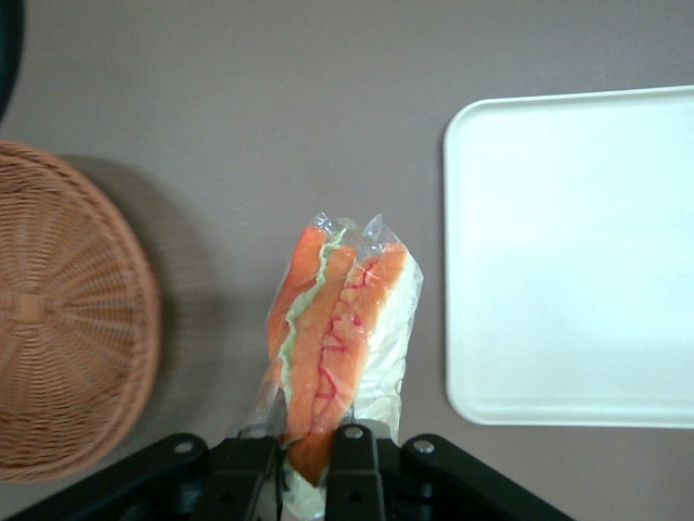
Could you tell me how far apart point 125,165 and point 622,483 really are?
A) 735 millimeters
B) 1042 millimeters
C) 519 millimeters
C
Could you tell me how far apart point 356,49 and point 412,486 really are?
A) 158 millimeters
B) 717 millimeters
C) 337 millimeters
C
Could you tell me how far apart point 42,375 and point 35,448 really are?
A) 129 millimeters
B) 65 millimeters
B
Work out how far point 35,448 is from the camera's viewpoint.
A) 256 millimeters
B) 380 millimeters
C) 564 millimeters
B
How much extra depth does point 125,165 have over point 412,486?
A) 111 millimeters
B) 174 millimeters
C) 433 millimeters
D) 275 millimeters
D
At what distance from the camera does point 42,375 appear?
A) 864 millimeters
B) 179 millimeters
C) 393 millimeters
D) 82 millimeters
C
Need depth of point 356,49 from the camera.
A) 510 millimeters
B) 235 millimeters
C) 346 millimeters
C
